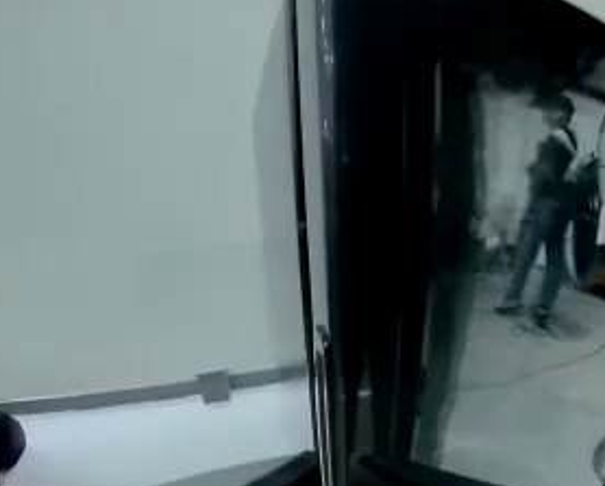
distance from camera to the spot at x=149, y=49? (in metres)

Roughly 0.601 metres.

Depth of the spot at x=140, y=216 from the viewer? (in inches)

26.4 inches.

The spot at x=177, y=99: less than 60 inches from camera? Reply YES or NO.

YES

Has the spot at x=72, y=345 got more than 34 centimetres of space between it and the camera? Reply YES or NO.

YES

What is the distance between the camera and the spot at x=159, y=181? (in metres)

Roughly 0.665 metres.

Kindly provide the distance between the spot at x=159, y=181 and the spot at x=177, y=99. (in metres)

It comes to 0.169 metres.

